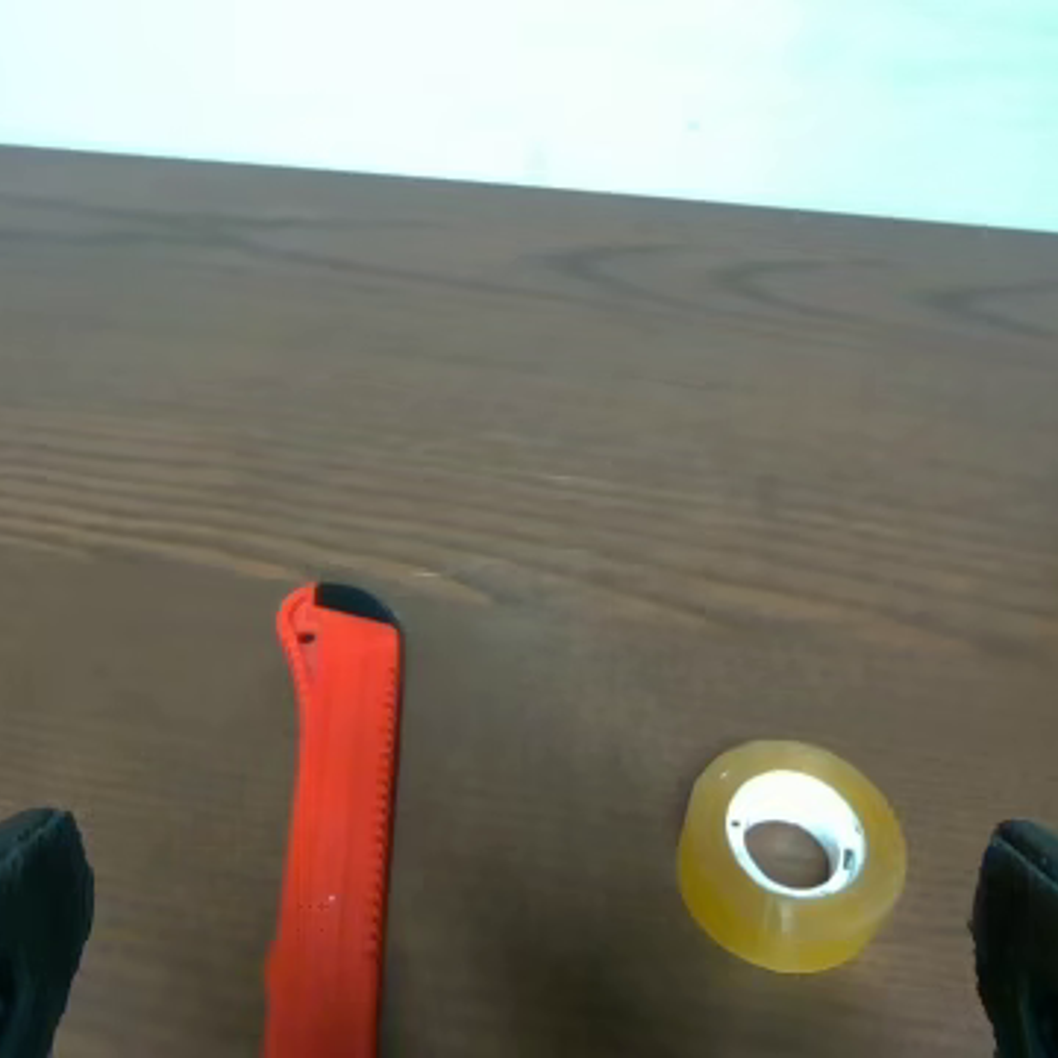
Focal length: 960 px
in camera coordinates (x right, y down, z forward), what is the position of the red box cutter? use inches. Answer: [-2.2, 1.1, 11.2]
With the camera at the origin and axes x right, y down, z forward, what are the coordinates of the yellow tape roll in inches? Answer: [2.5, 3.7, 8.8]
